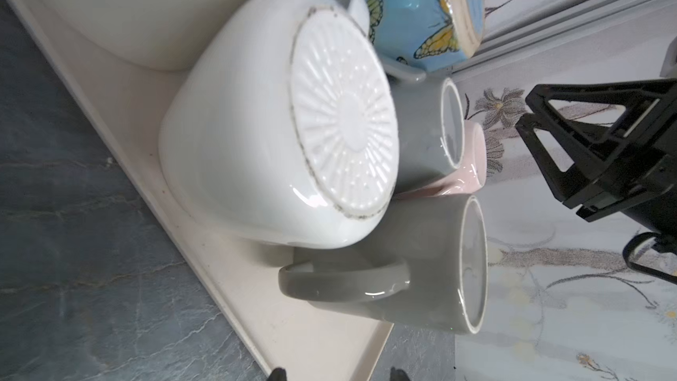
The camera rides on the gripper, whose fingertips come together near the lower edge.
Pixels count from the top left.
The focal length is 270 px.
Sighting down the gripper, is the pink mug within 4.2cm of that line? No.
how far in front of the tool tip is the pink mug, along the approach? 13.7cm from the fingertips.
